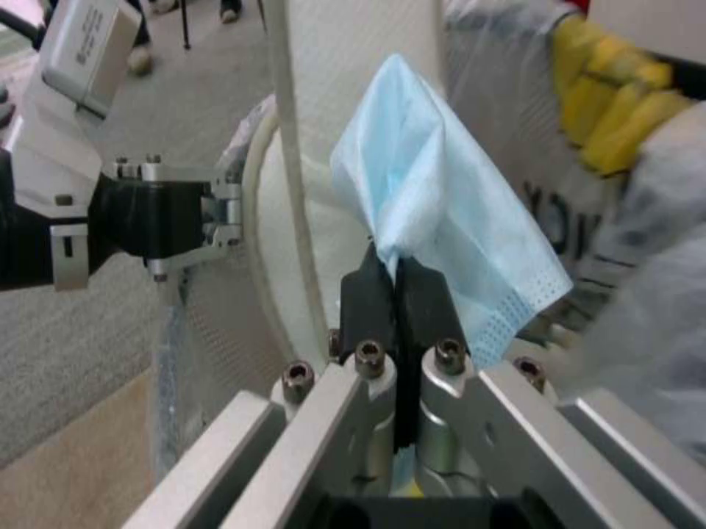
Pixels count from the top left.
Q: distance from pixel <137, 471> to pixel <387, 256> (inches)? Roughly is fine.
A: 22 inches.
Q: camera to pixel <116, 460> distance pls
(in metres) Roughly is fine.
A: 0.53 metres.
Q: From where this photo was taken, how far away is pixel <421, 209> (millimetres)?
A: 124 millimetres.
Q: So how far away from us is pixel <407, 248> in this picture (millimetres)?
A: 125 millimetres.
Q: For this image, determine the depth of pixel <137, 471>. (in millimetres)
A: 519 millimetres.
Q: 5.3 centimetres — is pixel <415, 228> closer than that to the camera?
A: No.
